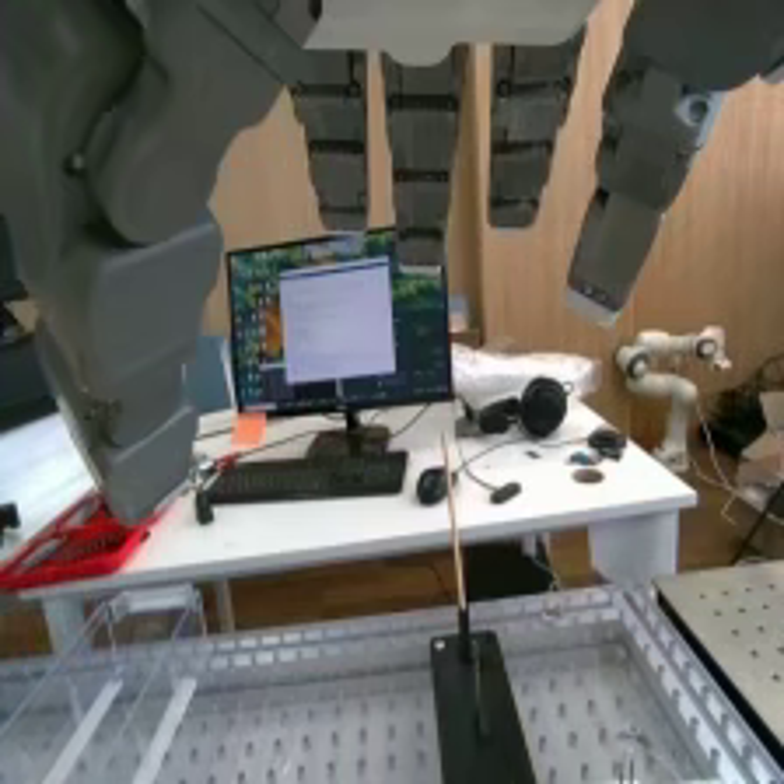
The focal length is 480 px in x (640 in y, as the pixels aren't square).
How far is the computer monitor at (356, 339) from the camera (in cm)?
118.2
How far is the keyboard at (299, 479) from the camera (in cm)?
107.7
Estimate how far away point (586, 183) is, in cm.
258.0
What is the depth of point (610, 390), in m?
2.733
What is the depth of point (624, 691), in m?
0.416
